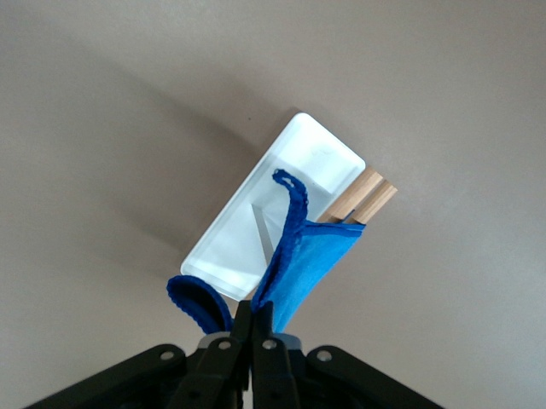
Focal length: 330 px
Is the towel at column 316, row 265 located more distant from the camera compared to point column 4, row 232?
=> No
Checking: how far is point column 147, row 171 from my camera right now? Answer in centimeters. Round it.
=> 35
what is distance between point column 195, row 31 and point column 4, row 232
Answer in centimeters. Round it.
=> 29
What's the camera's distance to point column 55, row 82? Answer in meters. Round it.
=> 0.30
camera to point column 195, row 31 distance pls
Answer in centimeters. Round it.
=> 30
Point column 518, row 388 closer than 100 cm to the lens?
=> Yes
